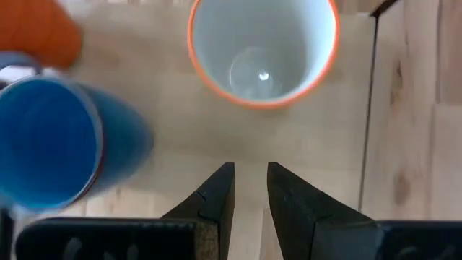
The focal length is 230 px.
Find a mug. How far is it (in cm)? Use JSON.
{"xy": [58, 148], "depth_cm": 18.8}
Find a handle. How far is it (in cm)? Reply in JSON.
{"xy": [11, 58], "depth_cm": 17.6}
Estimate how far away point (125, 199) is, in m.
0.29
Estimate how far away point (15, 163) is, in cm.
15.9
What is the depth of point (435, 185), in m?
0.26
